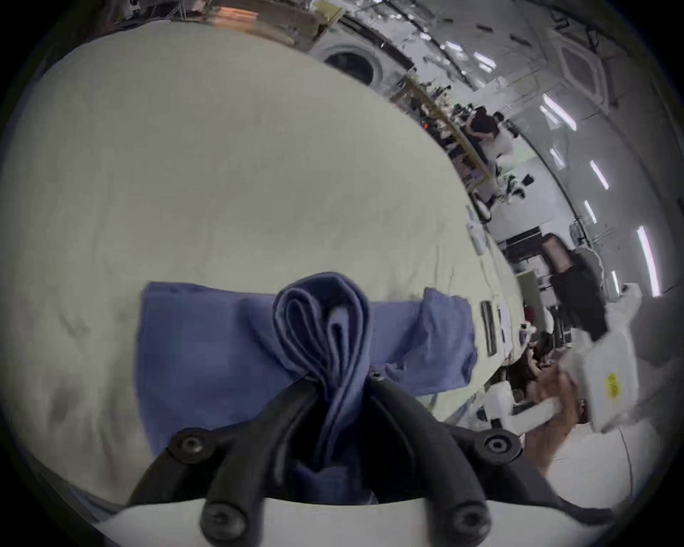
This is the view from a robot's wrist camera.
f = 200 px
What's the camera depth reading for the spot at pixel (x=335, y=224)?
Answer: The camera sees the spot at pixel (x=335, y=224) at a depth of 24.1 cm.
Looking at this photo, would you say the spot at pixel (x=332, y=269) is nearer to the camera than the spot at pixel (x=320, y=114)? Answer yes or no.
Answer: Yes
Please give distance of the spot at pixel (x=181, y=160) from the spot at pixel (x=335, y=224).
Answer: The direct distance between the spot at pixel (x=181, y=160) and the spot at pixel (x=335, y=224) works out to 19.3 cm.
